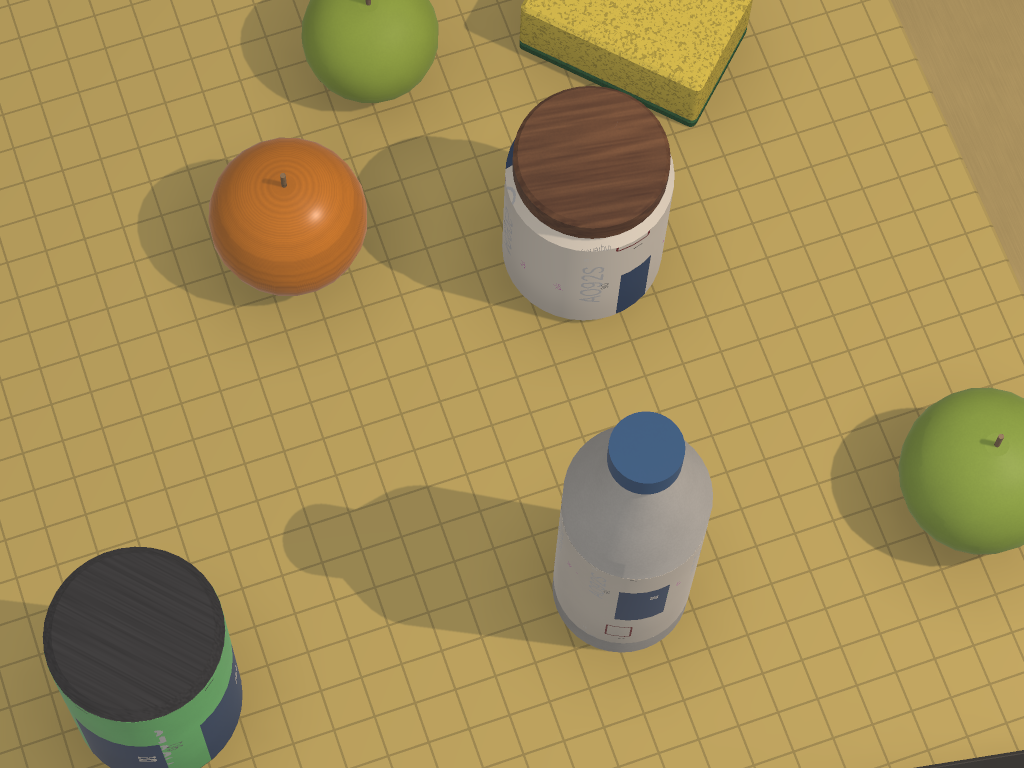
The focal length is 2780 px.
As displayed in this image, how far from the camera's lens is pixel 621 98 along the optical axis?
1.226 m

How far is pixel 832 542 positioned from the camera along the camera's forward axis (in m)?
1.263

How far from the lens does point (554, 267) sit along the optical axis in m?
1.245

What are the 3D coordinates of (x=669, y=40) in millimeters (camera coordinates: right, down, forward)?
(74, -162, 1309)

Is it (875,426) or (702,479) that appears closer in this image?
(702,479)

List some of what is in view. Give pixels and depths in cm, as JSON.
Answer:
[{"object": "bottle", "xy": [630, 533], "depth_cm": 111.1}, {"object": "can", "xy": [144, 660], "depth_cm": 112.2}]

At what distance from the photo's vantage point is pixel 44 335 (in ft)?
4.238

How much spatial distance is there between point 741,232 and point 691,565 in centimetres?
21.8

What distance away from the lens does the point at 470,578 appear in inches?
49.33

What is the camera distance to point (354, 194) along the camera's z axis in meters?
1.264

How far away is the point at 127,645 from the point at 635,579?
0.209m

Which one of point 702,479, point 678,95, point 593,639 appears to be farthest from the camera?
point 678,95

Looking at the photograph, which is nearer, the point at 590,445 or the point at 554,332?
the point at 590,445

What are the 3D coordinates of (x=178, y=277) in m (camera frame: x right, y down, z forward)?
(-0.157, -0.050, 1.304)

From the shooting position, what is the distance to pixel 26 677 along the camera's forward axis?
1.232 metres

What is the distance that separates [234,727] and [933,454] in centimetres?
32.9

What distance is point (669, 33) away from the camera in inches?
51.61

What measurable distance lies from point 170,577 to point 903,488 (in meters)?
0.331
